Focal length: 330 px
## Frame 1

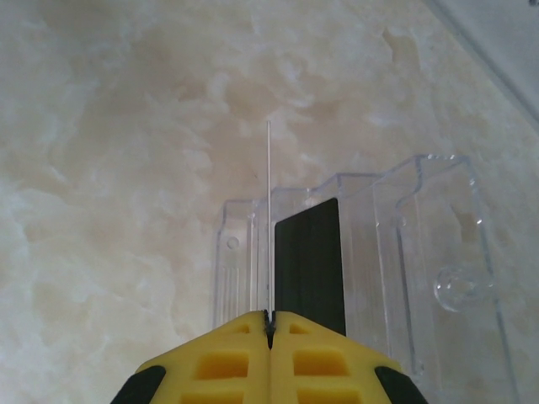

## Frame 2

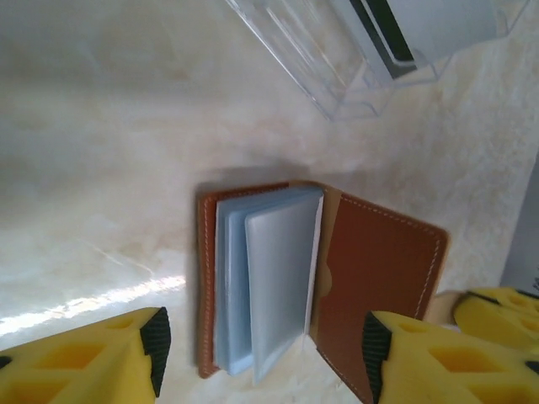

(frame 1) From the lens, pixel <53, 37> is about 232 mm away.
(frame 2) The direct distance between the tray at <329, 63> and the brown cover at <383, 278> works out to 121 mm.
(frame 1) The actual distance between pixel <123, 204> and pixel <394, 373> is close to 185 mm.
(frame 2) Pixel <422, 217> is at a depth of 317 mm.
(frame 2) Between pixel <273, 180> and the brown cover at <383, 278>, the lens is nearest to the brown cover at <383, 278>.
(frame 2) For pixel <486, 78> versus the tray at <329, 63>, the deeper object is pixel <486, 78>.
